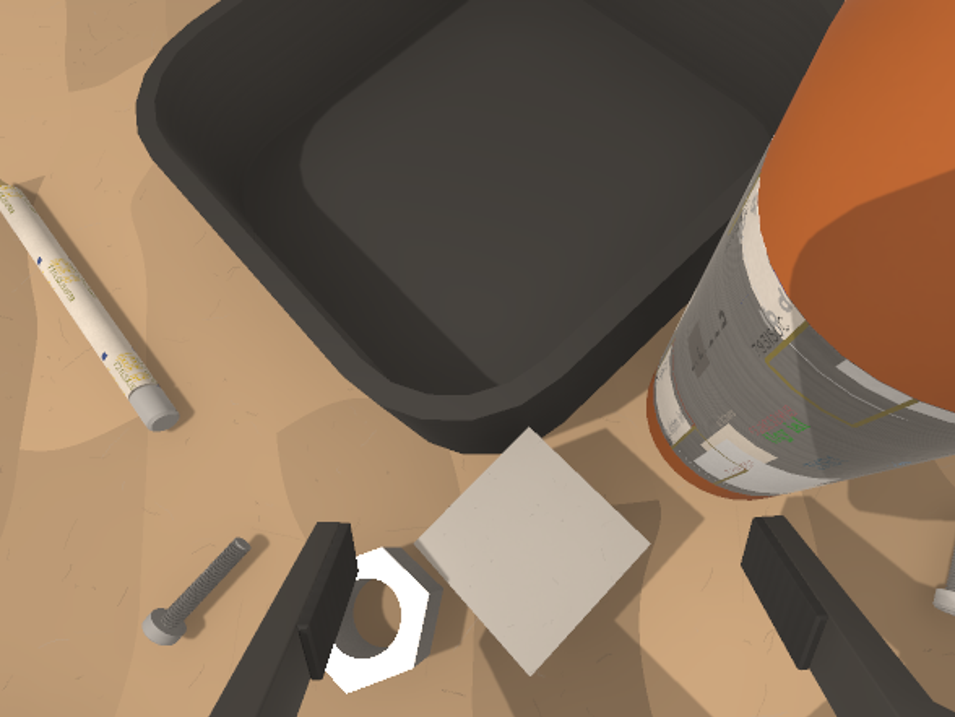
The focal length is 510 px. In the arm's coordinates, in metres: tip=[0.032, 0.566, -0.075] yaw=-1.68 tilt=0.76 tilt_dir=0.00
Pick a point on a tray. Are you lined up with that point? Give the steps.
Tray: pixel (476, 179)
Spot straight below the gripper: (552, 543)
Gap right in the picture ~ -0.024 m
Gap up in the picture ~ 0.131 m
Picture right, in the arm's axes = (cos(yaw), sin(yaw)) = (cos(-1.68), sin(-1.68)) = (-0.109, -0.994)
Picture up, in the arm's axes = (-sin(yaw), cos(yaw)) = (0.994, -0.109)
Move = gap right * picture right + gap up * picture up = -0.024 * (-0.109, -0.994) + 0.131 * (0.994, -0.109) = (0.133, 0.010) m
Target = tip + move = (0.032, 0.566) + (0.133, 0.010) = (0.165, 0.576) m
Length of the move = sqrt(0.133**2 + 0.010**2) = 0.133 m
Lined up (within 0.02 m)? 0.133 >= 0.02, so no
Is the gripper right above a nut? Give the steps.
Nut: pixel (414, 633)
Spot straight below the gripper: (552, 543)
Gap right in the picture ~ -0.038 m
Gap up in the picture ~ -0.022 m
Picture right, in the arm's axes = (cos(yaw), sin(yaw)) = (cos(-1.68), sin(-1.68)) = (-0.109, -0.994)
Picture up, in the arm's axes = (-sin(yaw), cos(yaw)) = (0.994, -0.109)
Move = gap right * picture right + gap up * picture up = -0.038 * (-0.109, -0.994) + (-0.022) * (0.994, -0.109) = (-0.018, 0.040) m
Target = tip + move = (0.032, 0.566) + (-0.018, 0.040) = (0.014, 0.606) m
Length of the move = sqrt((-0.018)**2 + 0.040**2) = 0.044 m
Lined up (within 0.02 m)? 0.044 >= 0.02, so no
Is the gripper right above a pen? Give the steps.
Pen: pixel (88, 312)
Spot straight below the gripper: (552, 543)
Gap right in the picture ~ -0.163 m
Gap up in the picture ~ 0.082 m
Picture right, in the arm's axes = (cos(yaw), sin(yaw)) = (cos(-1.68), sin(-1.68)) = (-0.109, -0.994)
Picture up, in the arm's axes = (-sin(yaw), cos(yaw)) = (0.994, -0.109)
Move = gap right * picture right + gap up * picture up = -0.163 * (-0.109, -0.994) + 0.082 * (0.994, -0.109) = (0.099, 0.153) m
Target = tip + move = (0.032, 0.566) + (0.099, 0.153) = (0.131, 0.719) m
Length of the move = sqrt(0.099**2 + 0.153**2) = 0.182 m
Lined up (within 0.02 m)? 0.182 >= 0.02, so no
